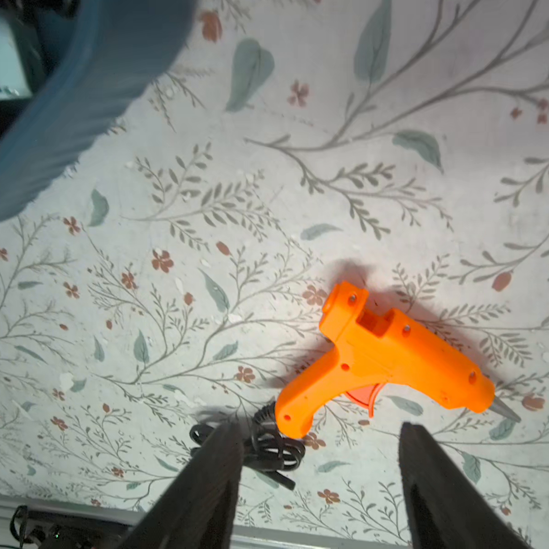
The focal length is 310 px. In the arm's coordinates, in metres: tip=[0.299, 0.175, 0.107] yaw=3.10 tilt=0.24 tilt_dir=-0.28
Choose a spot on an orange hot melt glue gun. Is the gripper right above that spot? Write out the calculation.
Orange hot melt glue gun: pixel (385, 349)
Where the gripper would land: (356, 309)
Offset right in the picture ≈ 0.018 m
Offset up in the picture ≈ -0.020 m
Picture right, in the arm's axes = (cos(yaw), sin(yaw)) = (cos(3.10), sin(3.10)) = (-0.999, 0.042)
Picture up, in the arm's axes = (-sin(yaw), cos(yaw)) = (-0.042, -0.999)
Move = offset right · picture right + offset up · picture up = 0.018 · (-0.999, 0.042) + (-0.020) · (-0.042, -0.999) = (-0.017, 0.021) m
New position = tip + move = (0.299, 0.175) + (-0.017, 0.021) = (0.282, 0.196) m
Distance to move = √((-0.017)² + 0.021²) = 0.027 m
Lined up (within 0.02 m)? 0.027 ≥ 0.02, so no
